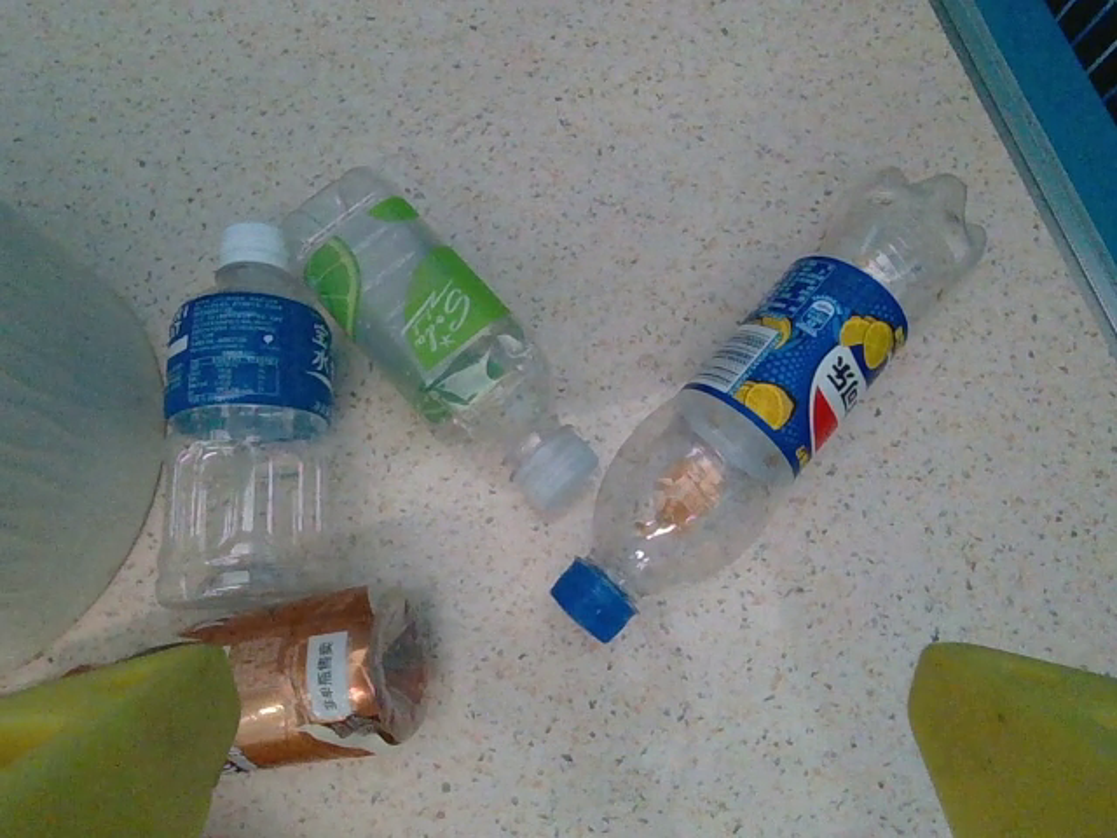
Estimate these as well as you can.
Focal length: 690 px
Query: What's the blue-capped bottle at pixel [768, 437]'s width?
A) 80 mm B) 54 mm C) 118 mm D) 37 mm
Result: B
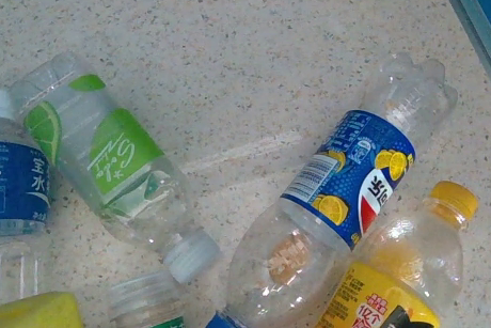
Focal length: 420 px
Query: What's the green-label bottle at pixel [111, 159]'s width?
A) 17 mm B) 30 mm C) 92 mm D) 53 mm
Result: D
